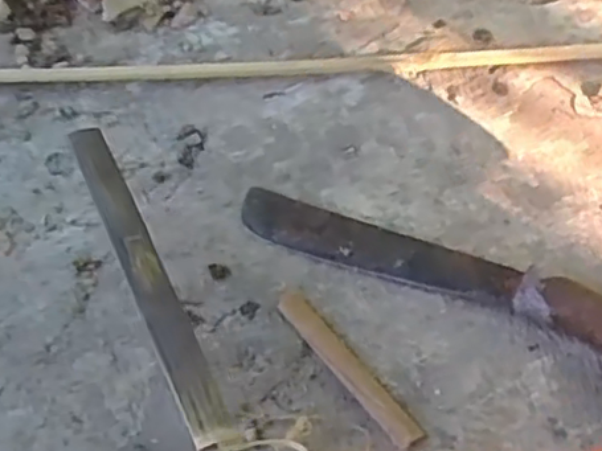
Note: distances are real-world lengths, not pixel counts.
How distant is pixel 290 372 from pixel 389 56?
392mm

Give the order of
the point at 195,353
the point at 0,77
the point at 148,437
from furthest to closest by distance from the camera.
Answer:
the point at 0,77 → the point at 148,437 → the point at 195,353

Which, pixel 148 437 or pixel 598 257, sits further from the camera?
pixel 598 257

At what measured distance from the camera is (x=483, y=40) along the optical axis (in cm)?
84.9

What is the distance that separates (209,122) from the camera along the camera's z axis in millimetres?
818

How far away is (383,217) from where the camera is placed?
0.706 m

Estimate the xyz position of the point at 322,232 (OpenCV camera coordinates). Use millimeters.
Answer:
(19, 6, 689)

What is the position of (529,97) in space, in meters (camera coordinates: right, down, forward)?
(0.230, -0.128, 0.791)

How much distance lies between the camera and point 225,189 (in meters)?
0.752

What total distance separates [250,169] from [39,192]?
0.203 m

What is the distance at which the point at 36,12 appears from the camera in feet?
3.183

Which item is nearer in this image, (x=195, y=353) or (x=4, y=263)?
(x=195, y=353)

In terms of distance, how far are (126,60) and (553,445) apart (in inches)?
24.10

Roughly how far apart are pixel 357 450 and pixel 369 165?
290 millimetres

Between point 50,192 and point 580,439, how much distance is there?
0.524 metres

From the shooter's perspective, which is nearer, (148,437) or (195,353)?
(195,353)

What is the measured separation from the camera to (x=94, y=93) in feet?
2.860

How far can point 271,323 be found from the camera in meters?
0.633

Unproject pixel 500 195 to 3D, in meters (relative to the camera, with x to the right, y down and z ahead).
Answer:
(0.179, -0.027, 0.706)

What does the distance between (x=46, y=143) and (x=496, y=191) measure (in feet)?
1.474

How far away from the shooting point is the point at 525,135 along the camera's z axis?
757mm

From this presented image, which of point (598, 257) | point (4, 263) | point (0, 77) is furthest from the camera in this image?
point (0, 77)

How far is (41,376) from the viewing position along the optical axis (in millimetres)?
640
